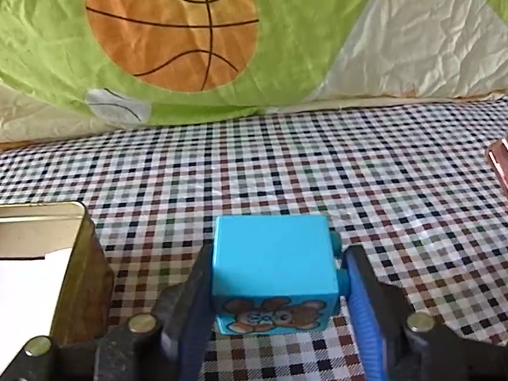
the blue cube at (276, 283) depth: 10 centimetres
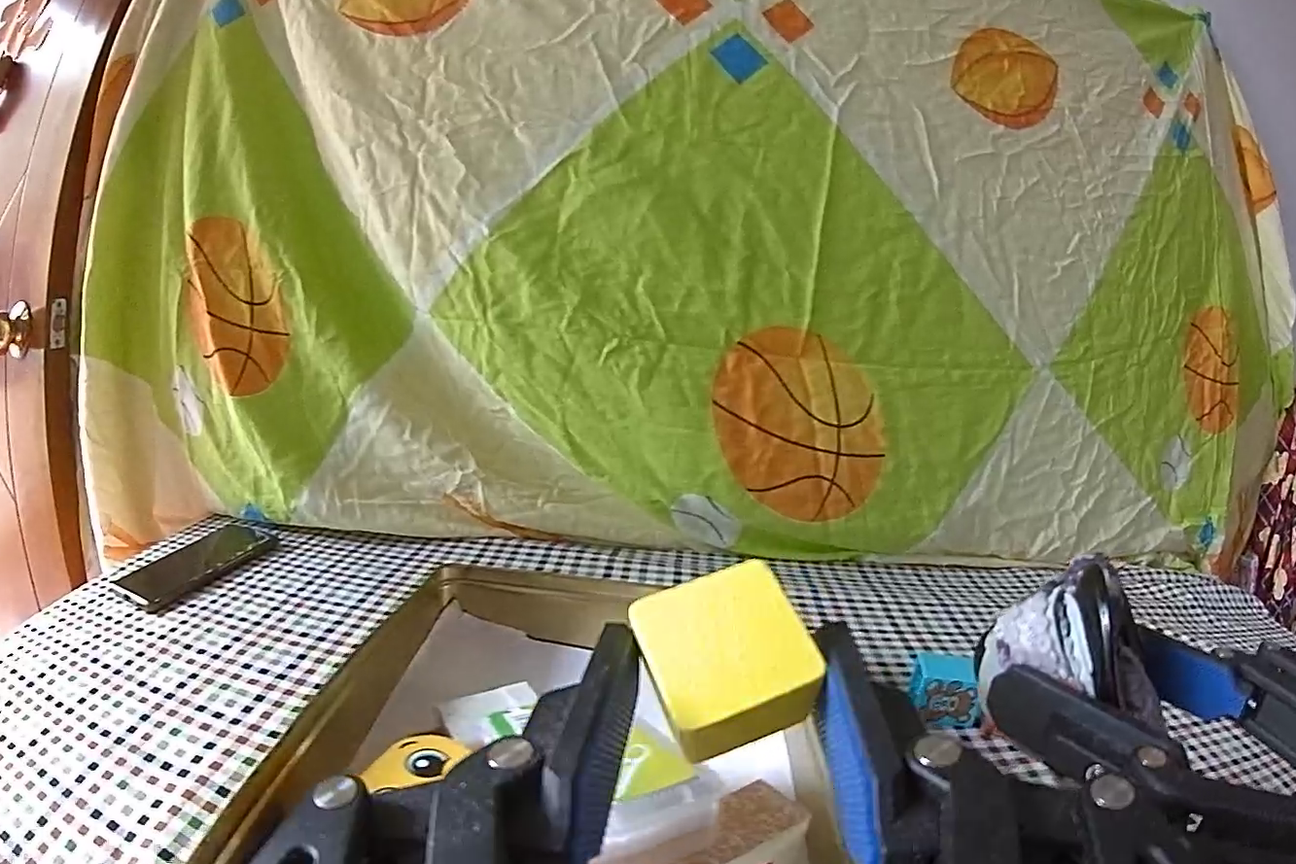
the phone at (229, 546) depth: 37 centimetres
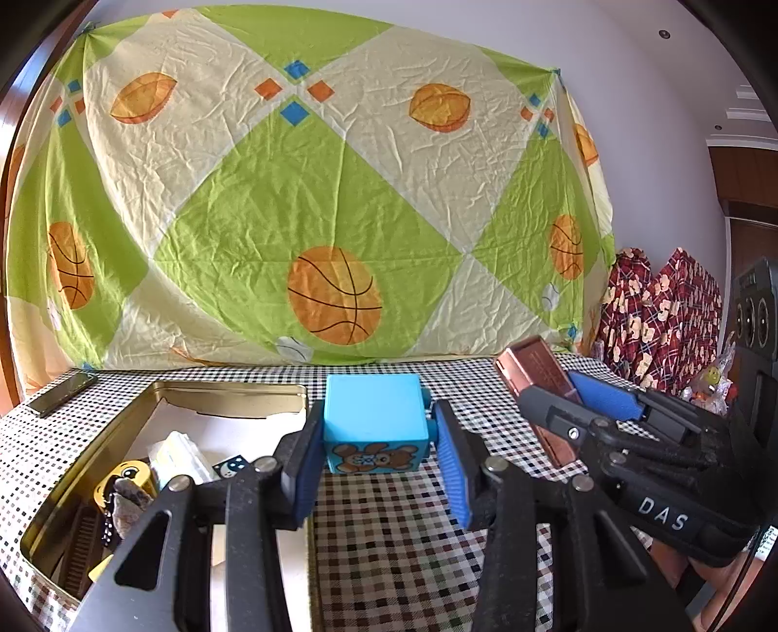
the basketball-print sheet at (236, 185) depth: 37 centimetres
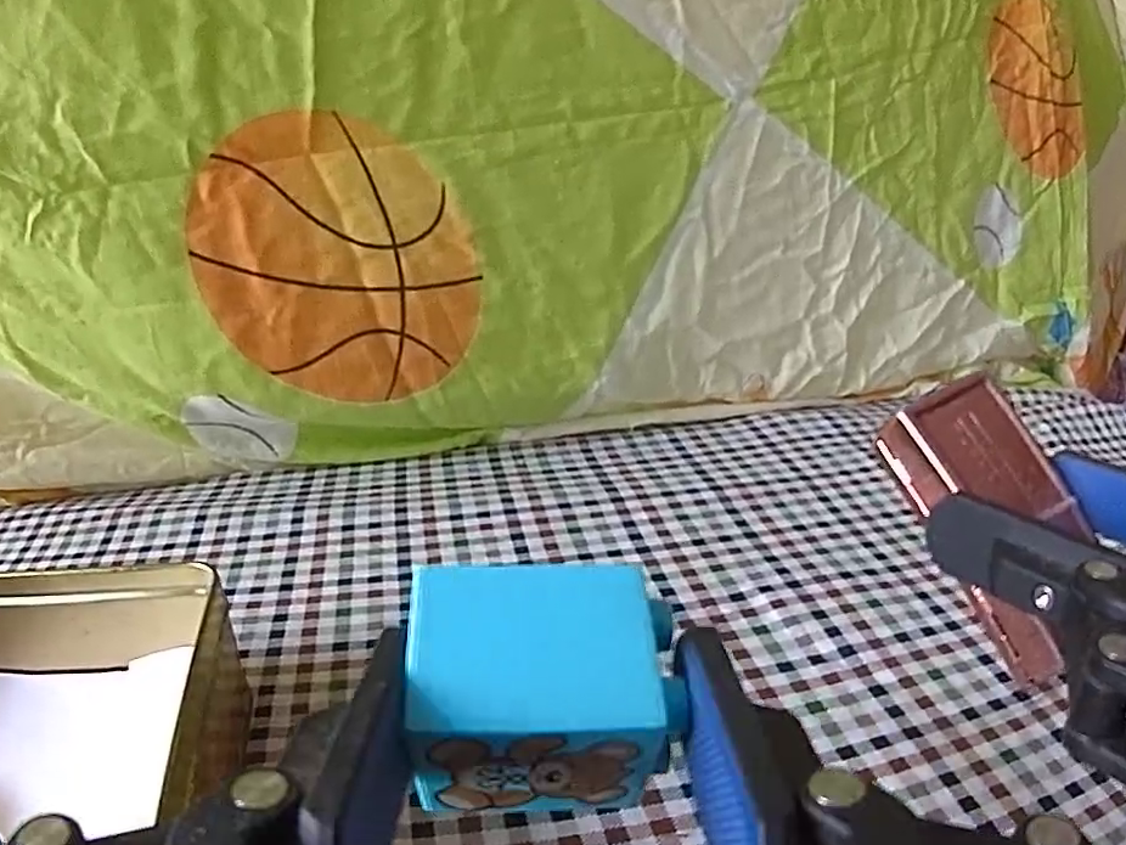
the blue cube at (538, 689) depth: 10 centimetres
